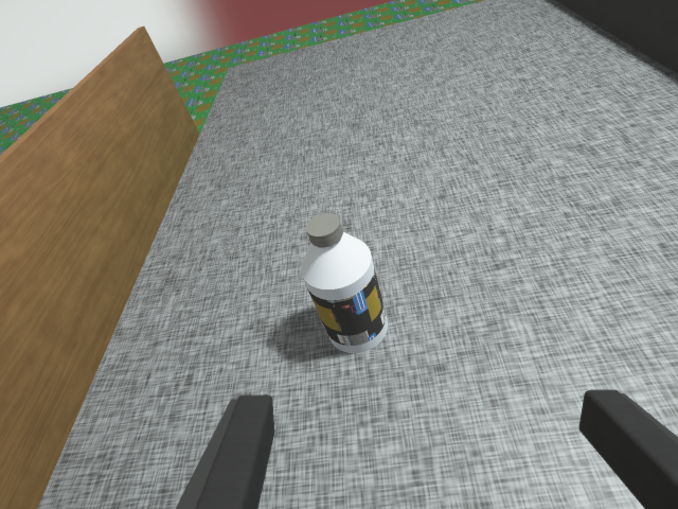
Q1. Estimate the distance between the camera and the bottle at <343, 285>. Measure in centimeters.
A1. 35.5 cm

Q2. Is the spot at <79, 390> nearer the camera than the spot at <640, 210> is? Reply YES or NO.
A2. NO

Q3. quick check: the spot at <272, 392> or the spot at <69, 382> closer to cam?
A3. the spot at <272, 392>

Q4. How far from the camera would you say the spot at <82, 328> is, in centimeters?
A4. 72.2 cm

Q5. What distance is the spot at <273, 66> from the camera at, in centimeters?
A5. 113.0 cm

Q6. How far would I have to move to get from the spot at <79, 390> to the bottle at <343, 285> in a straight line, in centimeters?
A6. 59.5 cm

